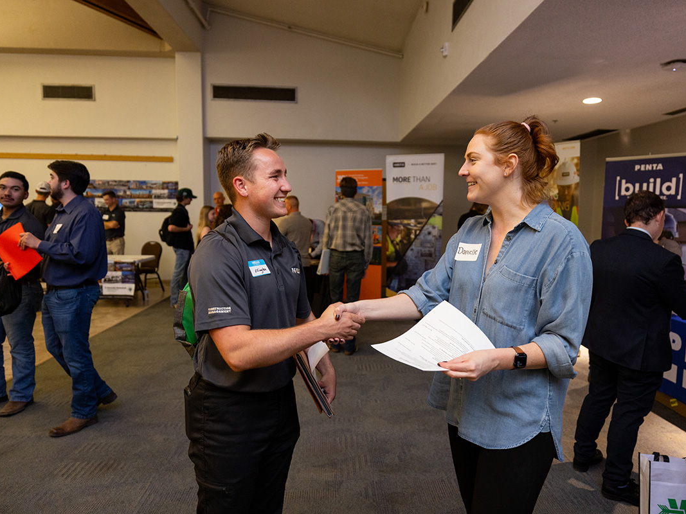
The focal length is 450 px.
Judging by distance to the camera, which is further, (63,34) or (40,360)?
(63,34)

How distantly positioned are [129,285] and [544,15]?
6.02 metres

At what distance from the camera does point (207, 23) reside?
26.0ft

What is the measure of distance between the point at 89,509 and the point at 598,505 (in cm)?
246

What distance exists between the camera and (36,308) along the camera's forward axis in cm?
325

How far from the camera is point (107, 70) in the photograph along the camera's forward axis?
27.1 feet

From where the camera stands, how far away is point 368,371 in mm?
4057

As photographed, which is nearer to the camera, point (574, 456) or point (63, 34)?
point (574, 456)

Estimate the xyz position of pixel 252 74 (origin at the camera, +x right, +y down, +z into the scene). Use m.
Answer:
(-1.64, -3.35, 8.21)

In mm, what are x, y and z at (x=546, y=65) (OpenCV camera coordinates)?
(1849, -1734, 3977)

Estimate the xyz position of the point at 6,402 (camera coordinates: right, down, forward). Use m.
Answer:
(-2.45, 1.06, 3.34)

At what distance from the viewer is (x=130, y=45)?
799cm

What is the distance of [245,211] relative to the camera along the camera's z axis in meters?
1.39

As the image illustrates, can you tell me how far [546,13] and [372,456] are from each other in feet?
10.1

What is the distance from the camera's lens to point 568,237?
112cm

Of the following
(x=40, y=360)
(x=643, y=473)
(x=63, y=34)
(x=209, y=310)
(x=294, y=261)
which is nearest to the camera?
(x=209, y=310)

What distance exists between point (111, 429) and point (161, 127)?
6.65 m

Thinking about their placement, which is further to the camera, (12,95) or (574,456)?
(12,95)

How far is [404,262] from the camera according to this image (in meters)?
7.17

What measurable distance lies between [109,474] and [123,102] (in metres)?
7.59

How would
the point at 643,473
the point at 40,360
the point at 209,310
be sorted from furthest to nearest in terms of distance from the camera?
the point at 40,360 → the point at 643,473 → the point at 209,310

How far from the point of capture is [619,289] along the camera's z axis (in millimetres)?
2239

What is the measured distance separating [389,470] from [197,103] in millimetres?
7419
